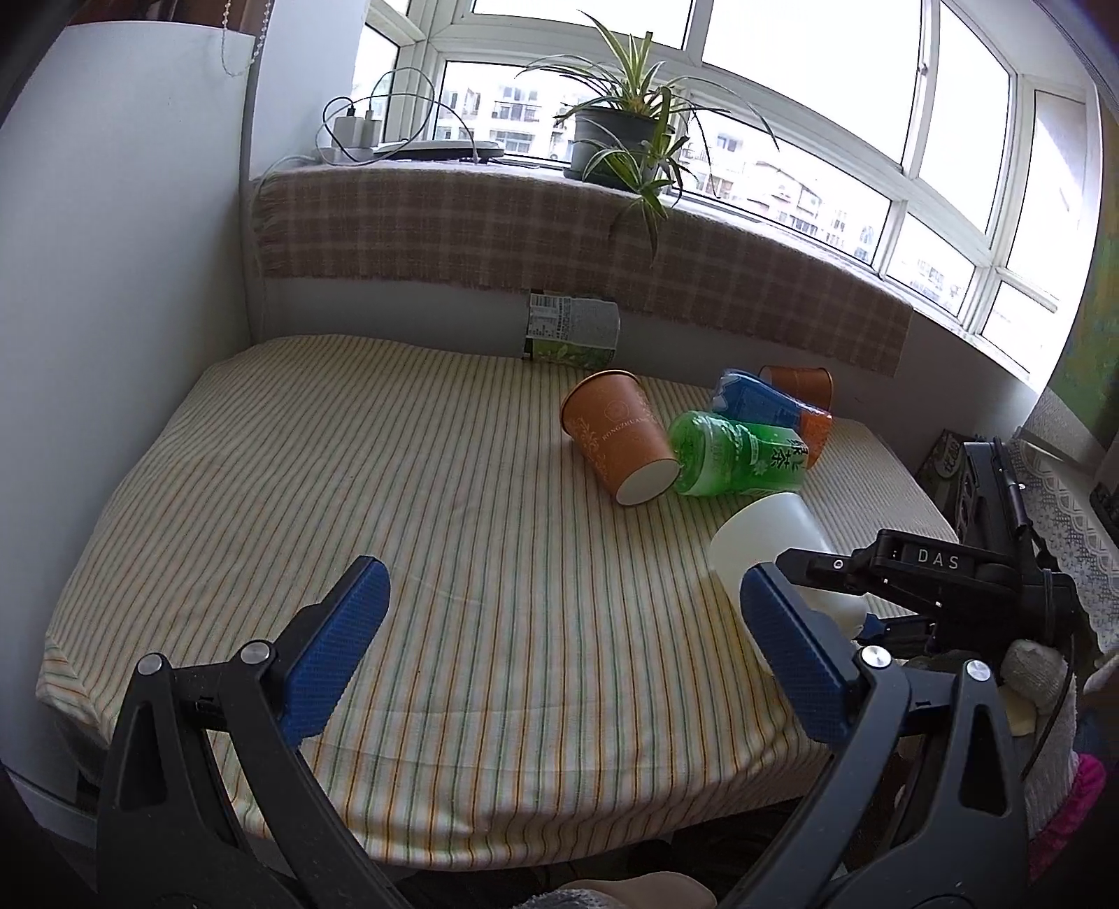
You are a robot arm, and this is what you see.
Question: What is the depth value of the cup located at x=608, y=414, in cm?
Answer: That's 30.5 cm.

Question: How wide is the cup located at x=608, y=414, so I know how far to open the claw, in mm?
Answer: Approximately 57 mm.

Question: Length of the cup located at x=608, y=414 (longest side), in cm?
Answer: Estimated 10.1 cm.

